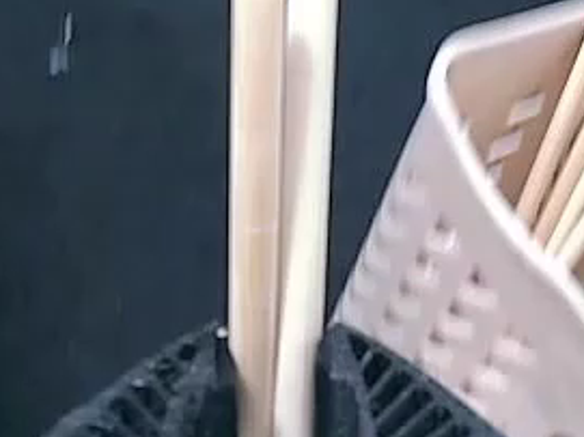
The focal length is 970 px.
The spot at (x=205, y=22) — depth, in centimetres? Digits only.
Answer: 44
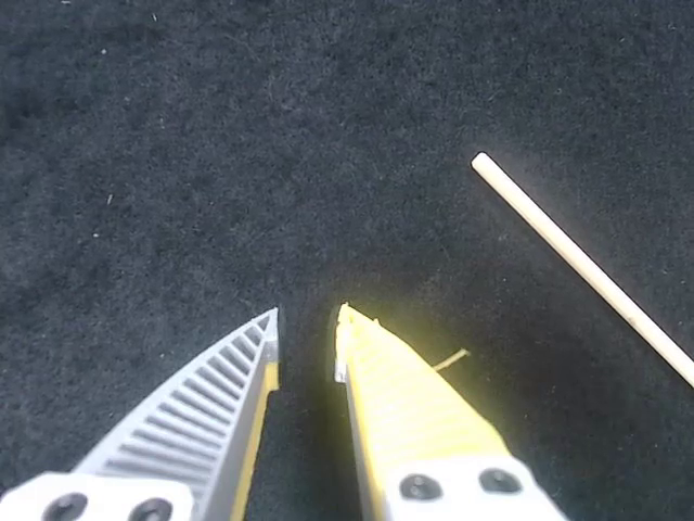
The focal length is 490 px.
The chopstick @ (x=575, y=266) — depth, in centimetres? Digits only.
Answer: 18
